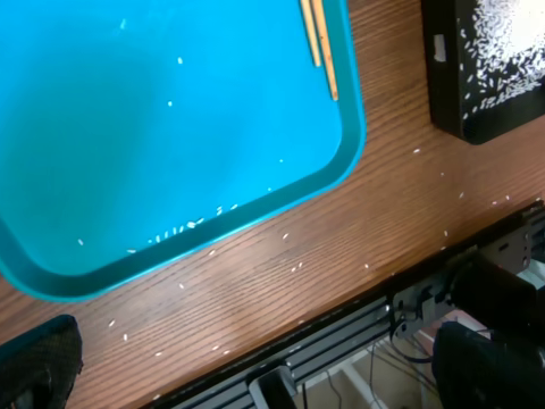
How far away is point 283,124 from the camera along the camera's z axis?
12.05 inches

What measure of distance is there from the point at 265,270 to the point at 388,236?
0.143m

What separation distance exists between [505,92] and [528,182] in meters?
0.133

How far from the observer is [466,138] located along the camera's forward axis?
0.343m

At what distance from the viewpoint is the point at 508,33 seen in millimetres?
361

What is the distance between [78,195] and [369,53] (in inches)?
10.29

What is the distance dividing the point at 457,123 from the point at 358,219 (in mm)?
125

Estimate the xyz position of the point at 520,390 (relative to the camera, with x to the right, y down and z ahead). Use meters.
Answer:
(0.044, 0.033, 0.067)

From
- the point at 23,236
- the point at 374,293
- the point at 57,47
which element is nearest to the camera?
the point at 57,47

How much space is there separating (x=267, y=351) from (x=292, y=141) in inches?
8.57

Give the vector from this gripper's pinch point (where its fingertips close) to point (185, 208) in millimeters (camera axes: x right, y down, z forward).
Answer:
(-66, -31, 204)

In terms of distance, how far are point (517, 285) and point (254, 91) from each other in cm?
29.0

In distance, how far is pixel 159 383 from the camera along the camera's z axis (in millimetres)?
353

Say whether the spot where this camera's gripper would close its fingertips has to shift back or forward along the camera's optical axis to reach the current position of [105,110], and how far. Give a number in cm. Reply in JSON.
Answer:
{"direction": "forward", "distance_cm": 15.6}

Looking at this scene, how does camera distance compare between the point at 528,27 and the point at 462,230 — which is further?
the point at 462,230

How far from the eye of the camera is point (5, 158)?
238 millimetres

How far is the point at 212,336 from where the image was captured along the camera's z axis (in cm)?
35.9

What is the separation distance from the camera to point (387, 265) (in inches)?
16.37

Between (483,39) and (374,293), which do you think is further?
(374,293)

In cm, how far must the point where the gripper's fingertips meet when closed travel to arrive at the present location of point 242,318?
28.2

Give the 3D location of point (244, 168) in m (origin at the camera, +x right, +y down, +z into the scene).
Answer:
(-0.023, -0.030, 0.306)

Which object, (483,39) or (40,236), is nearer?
(40,236)

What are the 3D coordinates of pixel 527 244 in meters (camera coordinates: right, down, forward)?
(0.308, 0.049, 0.454)

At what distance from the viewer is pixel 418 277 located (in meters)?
0.409

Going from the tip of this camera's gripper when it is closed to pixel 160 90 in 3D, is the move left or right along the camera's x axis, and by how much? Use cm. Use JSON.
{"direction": "left", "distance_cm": 7.6}

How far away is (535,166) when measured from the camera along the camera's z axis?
45.2 cm

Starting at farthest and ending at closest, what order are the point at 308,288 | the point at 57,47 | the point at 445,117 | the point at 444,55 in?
1. the point at 308,288
2. the point at 445,117
3. the point at 444,55
4. the point at 57,47
